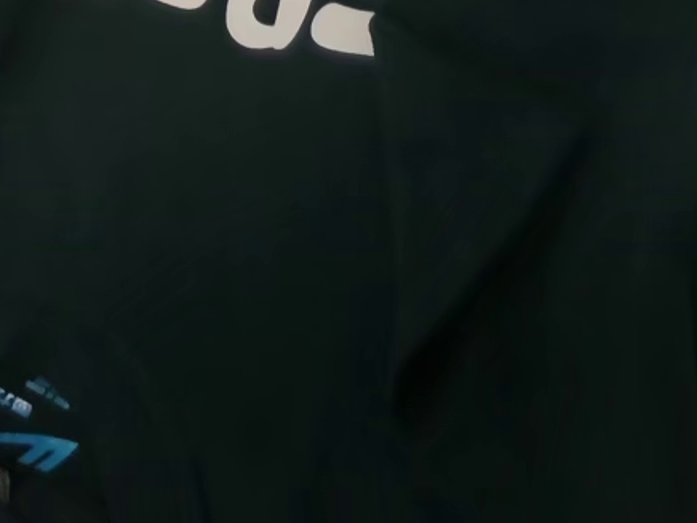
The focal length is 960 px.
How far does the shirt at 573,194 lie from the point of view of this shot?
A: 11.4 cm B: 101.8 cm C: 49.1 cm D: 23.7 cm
D
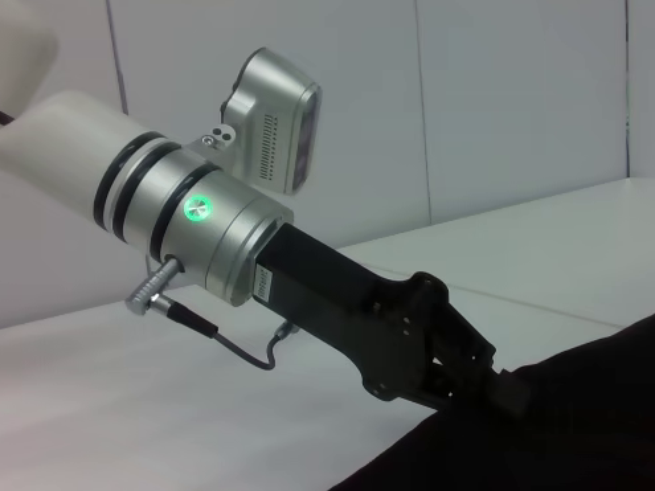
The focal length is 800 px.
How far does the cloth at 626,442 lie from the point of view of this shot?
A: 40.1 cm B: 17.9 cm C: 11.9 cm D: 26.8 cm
A
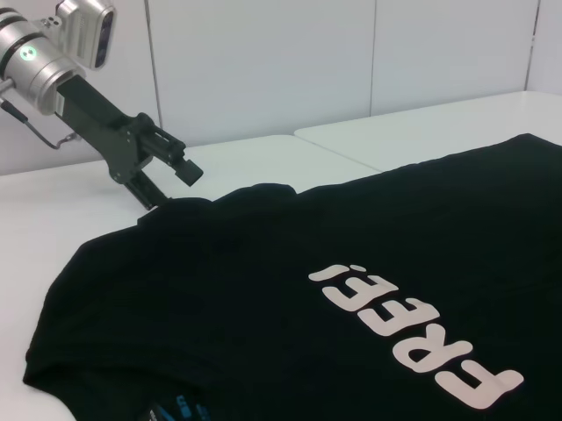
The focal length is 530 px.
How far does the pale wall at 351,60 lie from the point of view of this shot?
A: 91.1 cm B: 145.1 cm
A
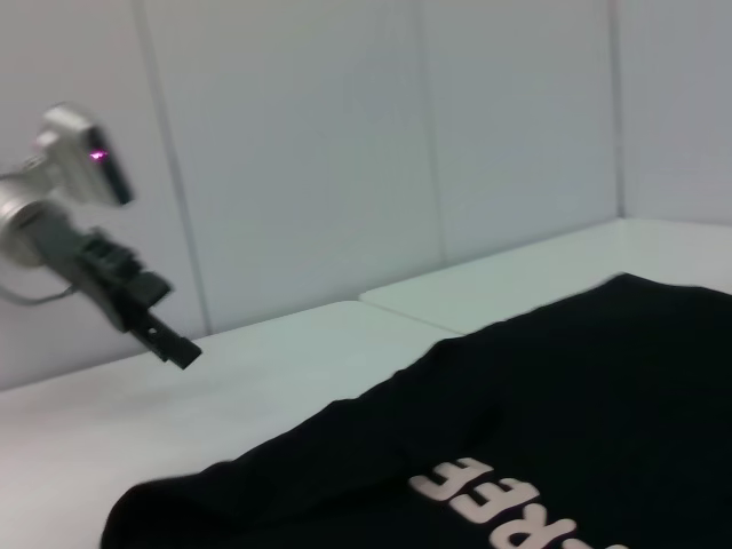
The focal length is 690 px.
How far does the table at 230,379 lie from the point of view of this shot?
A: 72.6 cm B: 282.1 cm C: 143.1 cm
A
